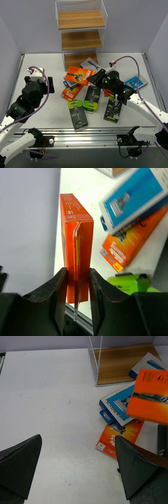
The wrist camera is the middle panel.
From the lens, the spot at pixel (x=25, y=248) is about 69.2 cm away.
The orange razor pack at (x=76, y=234) is at a depth of 10.3 cm.
The spot at pixel (x=56, y=318) is at a depth of 7.8 cm.
Checking the spot at pixel (x=84, y=326) against the spot at pixel (x=139, y=236), the farther from the camera turns out to be the spot at pixel (x=84, y=326).
The nearer to the camera, of the spot at pixel (x=152, y=175) and the spot at pixel (x=38, y=216), is the spot at pixel (x=152, y=175).
The z-distance from the camera to the spot at pixel (x=100, y=272) is 46.7 cm.
